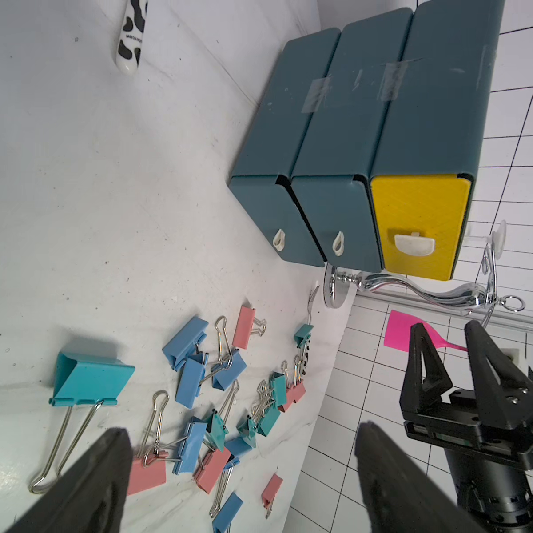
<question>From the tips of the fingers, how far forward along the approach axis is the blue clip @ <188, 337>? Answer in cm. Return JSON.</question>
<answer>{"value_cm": 18.1}</answer>
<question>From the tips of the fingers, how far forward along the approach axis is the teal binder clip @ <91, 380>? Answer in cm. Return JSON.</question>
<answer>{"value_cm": 9.6}</answer>
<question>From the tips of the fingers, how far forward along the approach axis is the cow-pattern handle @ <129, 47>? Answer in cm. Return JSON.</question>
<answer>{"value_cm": 19.1}</answer>
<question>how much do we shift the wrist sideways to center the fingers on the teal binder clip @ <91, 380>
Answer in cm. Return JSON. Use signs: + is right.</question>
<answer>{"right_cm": -10.3}</answer>
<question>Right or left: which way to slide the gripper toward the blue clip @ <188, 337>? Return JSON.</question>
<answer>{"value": "left"}</answer>
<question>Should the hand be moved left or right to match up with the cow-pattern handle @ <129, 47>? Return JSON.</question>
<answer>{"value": "left"}</answer>
